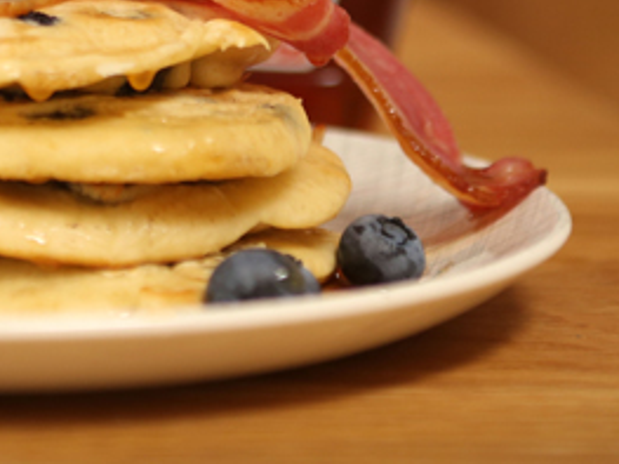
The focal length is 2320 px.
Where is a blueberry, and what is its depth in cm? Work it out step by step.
Pixel: (260, 279)
Edges: (210, 281), (311, 274)
Size in pixels = sqrt((311 - 210)**2 + (281 - 274)**2) = 101 px
Physical size ~ 1.7 cm
Distance from the camera = focal length * physical size / size in pixels = 2320 * 1.7 / 101 = 39.0 cm
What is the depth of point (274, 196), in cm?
43.4
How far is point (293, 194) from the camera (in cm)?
43.6
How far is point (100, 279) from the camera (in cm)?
40.1
